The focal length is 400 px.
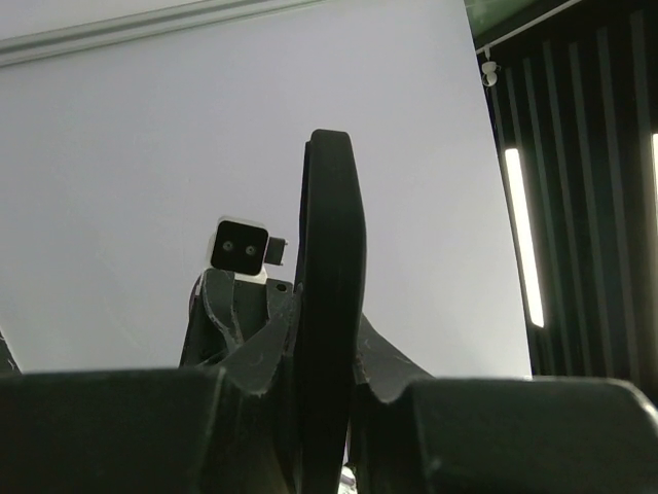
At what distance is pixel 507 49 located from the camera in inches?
89.04

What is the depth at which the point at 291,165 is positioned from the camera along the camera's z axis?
0.739 meters

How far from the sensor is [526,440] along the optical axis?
0.031 m

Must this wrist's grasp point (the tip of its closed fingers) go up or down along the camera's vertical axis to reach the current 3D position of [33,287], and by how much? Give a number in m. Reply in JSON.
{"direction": "down", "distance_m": 0.043}

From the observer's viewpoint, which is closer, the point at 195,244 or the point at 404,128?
the point at 195,244

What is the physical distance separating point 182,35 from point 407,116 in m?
0.423

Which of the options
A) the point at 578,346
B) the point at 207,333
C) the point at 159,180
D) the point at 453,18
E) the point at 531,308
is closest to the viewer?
the point at 207,333

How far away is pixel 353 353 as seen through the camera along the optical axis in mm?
86

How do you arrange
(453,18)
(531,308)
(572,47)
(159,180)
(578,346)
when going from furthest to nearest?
(531,308)
(578,346)
(572,47)
(453,18)
(159,180)

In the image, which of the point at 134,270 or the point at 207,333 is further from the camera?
the point at 134,270

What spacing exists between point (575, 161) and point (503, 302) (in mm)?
1542

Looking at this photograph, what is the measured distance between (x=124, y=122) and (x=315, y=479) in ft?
2.354

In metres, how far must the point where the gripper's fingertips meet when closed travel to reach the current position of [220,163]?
0.620

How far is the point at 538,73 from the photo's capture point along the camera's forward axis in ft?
6.901

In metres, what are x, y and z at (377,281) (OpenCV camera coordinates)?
(0.096, 0.062, 0.812)

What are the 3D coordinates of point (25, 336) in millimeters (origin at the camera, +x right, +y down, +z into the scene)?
(-511, 143, 664)

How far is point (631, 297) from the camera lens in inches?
75.89

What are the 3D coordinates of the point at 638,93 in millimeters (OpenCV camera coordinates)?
(1292, -660, 1661)

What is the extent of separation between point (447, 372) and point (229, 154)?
0.646 meters

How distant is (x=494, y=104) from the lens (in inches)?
96.89

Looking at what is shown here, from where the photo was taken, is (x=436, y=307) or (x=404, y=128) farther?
(x=436, y=307)

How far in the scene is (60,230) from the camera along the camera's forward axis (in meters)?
0.668

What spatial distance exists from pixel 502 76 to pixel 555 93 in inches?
15.89

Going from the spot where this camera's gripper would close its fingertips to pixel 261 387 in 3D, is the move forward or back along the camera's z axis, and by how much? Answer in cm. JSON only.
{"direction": "back", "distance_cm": 8.5}

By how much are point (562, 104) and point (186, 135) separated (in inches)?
79.45

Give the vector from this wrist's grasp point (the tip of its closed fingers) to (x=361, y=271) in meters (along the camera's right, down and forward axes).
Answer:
(0.008, -0.015, -0.066)

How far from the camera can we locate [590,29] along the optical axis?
1788 millimetres
